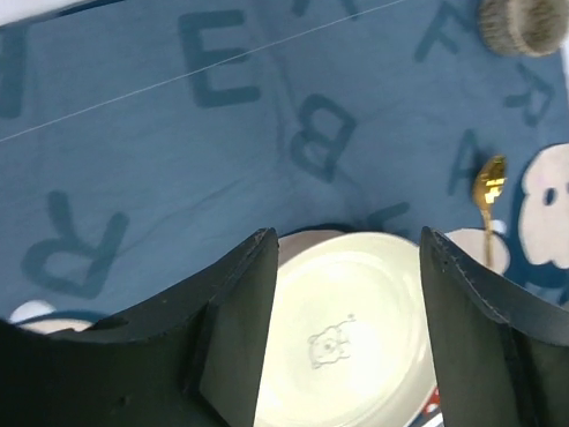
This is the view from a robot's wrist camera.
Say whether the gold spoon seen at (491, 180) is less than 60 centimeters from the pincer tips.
Yes.

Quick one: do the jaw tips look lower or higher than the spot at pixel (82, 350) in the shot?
Higher.

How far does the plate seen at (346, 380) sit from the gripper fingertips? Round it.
26 centimeters.

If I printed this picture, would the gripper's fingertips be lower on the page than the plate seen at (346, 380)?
No.

